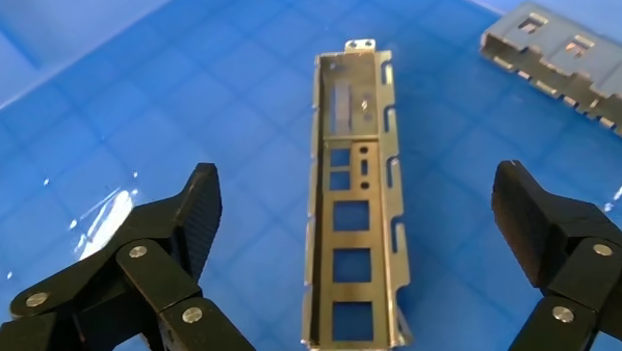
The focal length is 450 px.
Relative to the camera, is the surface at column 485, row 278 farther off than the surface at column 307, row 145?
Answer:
no
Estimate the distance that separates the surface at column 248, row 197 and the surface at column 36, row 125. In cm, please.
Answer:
12.5 centimeters
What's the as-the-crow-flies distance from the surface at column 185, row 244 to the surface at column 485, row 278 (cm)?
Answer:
10.9 centimeters
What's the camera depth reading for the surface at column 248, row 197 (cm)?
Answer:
19.8 centimeters
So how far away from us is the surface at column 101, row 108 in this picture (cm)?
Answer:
23.6 centimeters
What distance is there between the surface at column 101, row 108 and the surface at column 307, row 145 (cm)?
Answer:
11.2 centimeters
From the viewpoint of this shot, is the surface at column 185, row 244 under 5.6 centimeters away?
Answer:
no
